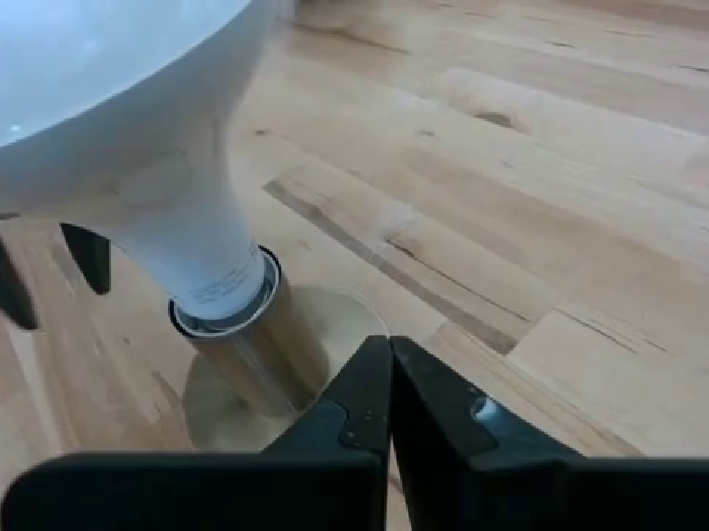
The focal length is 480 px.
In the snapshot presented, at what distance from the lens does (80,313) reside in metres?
0.28

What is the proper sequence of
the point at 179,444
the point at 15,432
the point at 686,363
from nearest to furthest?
the point at 686,363 < the point at 179,444 < the point at 15,432

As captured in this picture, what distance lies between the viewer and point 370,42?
16.83 inches

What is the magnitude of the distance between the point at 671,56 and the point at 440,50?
159mm

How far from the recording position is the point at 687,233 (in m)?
0.23

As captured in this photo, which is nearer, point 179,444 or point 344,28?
point 179,444

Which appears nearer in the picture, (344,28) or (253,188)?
(253,188)

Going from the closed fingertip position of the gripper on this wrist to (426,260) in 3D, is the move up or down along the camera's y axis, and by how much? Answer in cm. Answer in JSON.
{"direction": "up", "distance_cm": 2.2}

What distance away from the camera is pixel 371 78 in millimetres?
384

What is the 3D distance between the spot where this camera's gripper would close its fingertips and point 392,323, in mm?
121

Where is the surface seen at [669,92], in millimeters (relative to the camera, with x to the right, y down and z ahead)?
(191, -105, 292)

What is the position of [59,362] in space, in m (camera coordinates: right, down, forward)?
(-0.165, 0.054, 0.262)

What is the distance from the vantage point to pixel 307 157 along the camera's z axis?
13.20 inches

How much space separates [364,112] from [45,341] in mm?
258

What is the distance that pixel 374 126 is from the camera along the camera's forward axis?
341mm

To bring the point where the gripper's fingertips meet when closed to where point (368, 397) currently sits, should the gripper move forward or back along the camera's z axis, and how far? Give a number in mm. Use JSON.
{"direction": "back", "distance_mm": 36}

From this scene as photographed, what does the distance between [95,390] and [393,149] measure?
0.23 metres

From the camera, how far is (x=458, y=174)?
11.29 inches

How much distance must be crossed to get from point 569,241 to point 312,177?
0.532 ft

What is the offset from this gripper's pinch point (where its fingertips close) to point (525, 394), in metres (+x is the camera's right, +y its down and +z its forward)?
(0.060, 0.033, 0.084)

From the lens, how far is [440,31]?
40.9 centimetres

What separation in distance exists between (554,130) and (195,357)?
246 mm

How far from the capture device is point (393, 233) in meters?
0.27

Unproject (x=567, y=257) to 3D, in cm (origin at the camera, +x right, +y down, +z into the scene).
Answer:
(10.2, -0.4, 23.2)

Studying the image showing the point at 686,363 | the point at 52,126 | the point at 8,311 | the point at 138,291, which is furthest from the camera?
the point at 138,291

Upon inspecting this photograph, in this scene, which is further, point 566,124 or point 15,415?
point 566,124

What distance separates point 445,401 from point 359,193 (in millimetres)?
233
